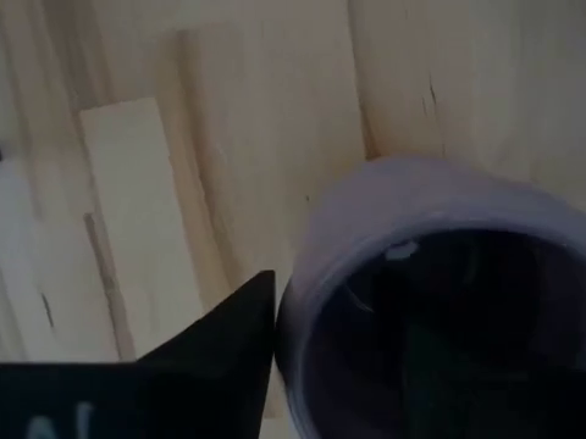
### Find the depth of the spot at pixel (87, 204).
That's 21 centimeters.

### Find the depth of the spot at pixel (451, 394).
That's 7 centimeters.

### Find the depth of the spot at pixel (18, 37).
That's 19 centimeters.

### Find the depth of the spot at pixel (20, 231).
That's 21 centimeters.

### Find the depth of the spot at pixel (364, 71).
That's 18 centimeters.

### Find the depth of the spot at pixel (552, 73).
That's 17 centimeters.

